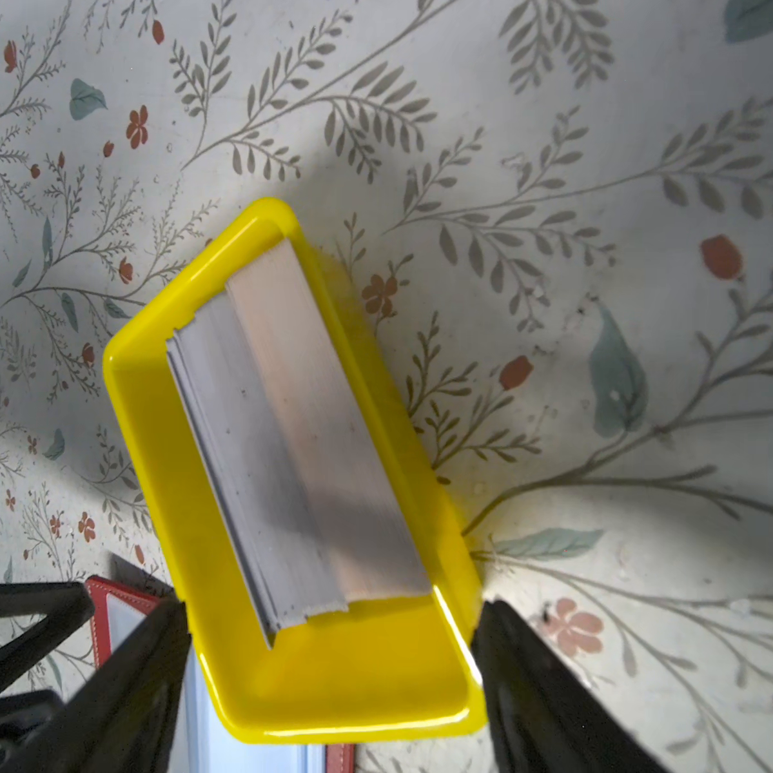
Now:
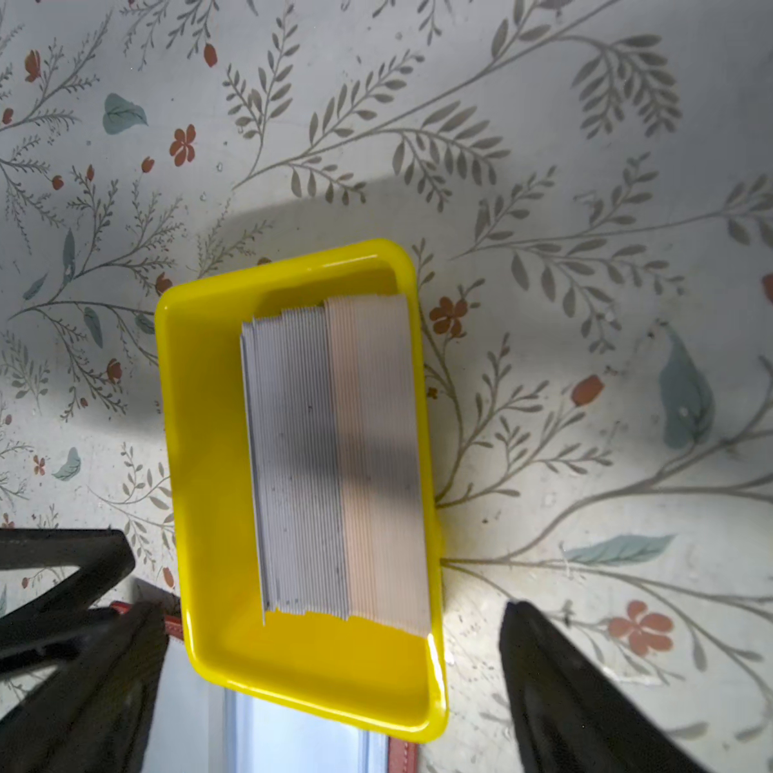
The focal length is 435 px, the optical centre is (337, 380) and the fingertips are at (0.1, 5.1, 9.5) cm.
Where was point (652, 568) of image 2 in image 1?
[582, 565]
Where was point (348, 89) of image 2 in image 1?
[282, 58]
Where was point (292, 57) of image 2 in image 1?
[230, 28]
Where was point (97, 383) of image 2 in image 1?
[75, 366]
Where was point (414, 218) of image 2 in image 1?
[345, 192]
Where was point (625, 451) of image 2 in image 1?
[554, 438]
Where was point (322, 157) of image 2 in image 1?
[259, 132]
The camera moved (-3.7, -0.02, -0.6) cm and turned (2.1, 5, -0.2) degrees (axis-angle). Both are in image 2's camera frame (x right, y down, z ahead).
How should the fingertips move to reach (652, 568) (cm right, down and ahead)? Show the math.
Same point in image 1: (582, 565)
Lens distortion: small
Corrected for the turn = (582, 565) rotated by (-2.1, -5, 0.2) degrees = (537, 576)
Disparity in x = 537 - 652 = -115 px
Pixels from centre = 537 - 337 = 200 px
Depth = (focal length · move right - pixels from centre · move ahead) / disparity = (435 · (-3.7) - 200 · (-0.6)) / (-115) = (-1609.5 - (-120)) / (-115) = -1489.5 / (-115) = 13.0 cm
Right of the camera ≈ 9.5 cm
Down from the camera ≈ 5.3 cm
Offset = (right, down, depth) - fingertips = (9.5, 5.3, 13.0) - (0.1, 5.1, 9.5) = (9.4, 0.2, 3.5) cm
Between the fingers? no
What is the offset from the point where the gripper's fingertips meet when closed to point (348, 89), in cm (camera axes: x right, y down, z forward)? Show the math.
Same point in image 1: (282, 58)
Lens distortion: small
Corrected for the turn = (282, 58) rotated by (-2.1, -5, 0.2) degrees = (246, 77)
Disparity in x = 246 - 348 = -102 px
Pixels from centre = 246 - 337 = -91 px
Depth = (focal length · move right - pixels from centre · move ahead) / disparity = (435 · (-3.7) - (-91) · (-0.6)) / (-102) = (-1609.5 - 54.6) / (-102) = -1664.1 / (-102) = 16.3 cm
Right of the camera ≈ 0.4 cm
Down from the camera ≈ -10.2 cm
Offset = (right, down, depth) - fingertips = (0.4, -10.2, 16.3) - (0.1, 5.1, 9.5) = (0.3, -15.3, 6.8) cm
Between the fingers? no
